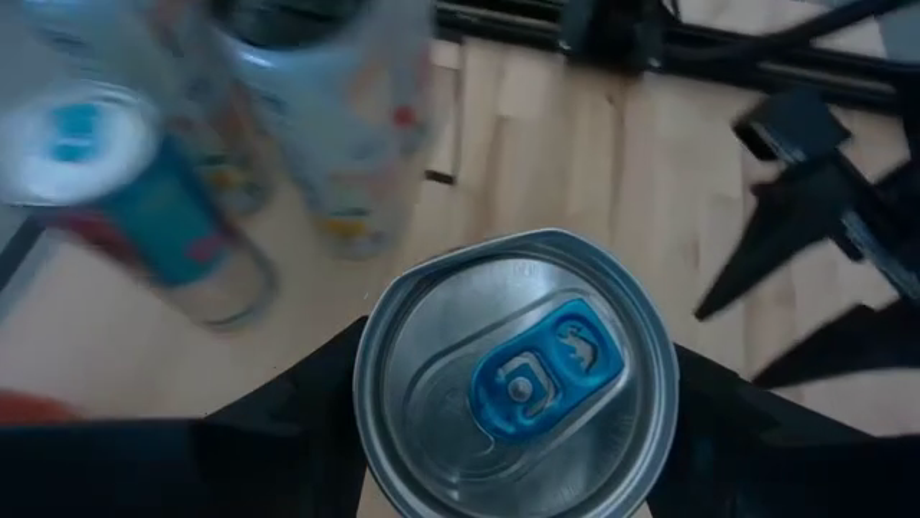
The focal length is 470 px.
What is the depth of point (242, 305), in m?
0.25
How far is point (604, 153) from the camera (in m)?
0.52
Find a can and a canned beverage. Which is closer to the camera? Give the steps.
Can: pixel (138, 43), depth: about 17.8 cm
Canned beverage: pixel (515, 367), depth: about 7.8 cm
Compare the depths: 7.8 < 17.8
Closer: canned beverage
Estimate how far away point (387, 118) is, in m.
0.20
